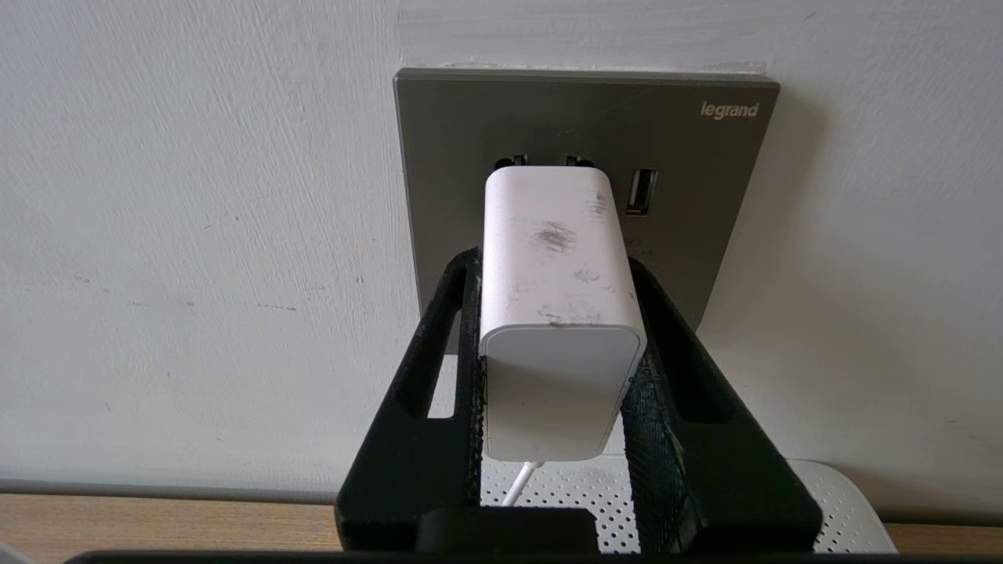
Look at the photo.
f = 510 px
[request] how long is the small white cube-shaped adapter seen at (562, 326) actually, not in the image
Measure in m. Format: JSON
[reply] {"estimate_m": 0.071}
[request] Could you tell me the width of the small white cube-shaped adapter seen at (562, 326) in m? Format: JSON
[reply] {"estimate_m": 0.030}
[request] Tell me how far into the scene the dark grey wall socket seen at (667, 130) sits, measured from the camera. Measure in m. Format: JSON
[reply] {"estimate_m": 0.126}
